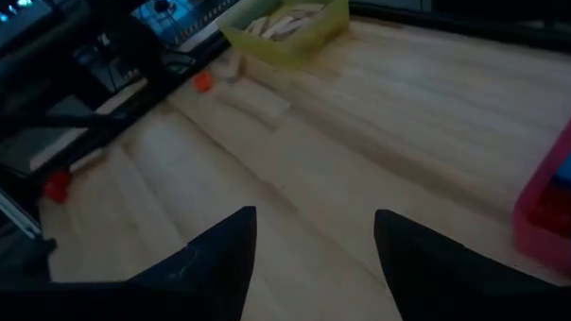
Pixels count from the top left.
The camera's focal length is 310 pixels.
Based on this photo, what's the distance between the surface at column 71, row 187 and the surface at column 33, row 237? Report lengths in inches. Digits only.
4.2
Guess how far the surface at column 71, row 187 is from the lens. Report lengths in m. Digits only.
0.613
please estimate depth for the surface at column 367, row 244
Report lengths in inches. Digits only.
13.2
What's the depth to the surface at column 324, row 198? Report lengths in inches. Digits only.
15.4
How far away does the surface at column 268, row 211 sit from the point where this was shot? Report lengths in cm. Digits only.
41.0
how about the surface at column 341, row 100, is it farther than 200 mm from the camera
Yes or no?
yes
